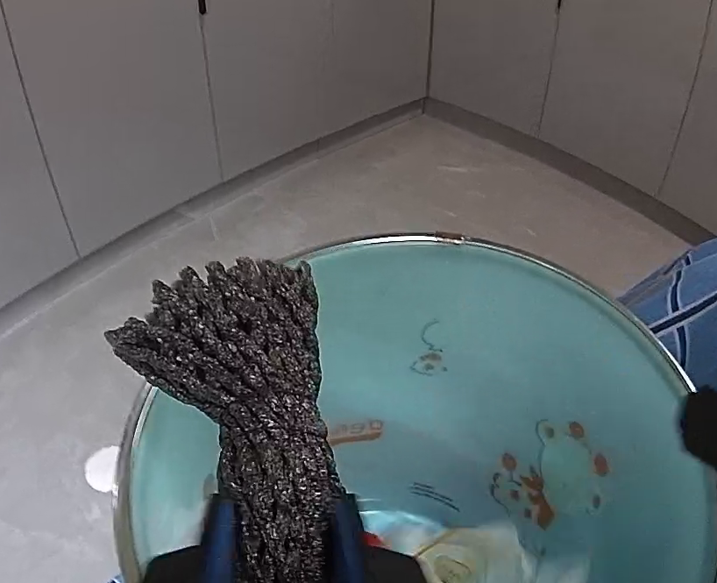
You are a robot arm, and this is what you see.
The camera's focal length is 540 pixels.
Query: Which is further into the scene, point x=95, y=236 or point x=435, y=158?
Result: point x=435, y=158
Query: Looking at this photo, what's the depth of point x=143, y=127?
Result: 101.9 centimeters
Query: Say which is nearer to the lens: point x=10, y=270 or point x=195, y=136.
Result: point x=10, y=270
